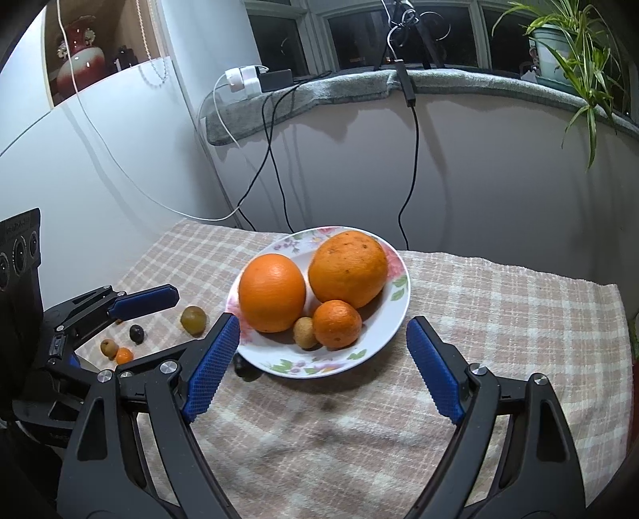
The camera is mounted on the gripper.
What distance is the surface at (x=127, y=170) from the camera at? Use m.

0.370

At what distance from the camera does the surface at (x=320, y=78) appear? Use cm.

34.5

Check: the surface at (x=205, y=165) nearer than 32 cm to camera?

no

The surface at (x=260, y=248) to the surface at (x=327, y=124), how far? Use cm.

22.8

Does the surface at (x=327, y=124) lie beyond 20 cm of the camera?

yes

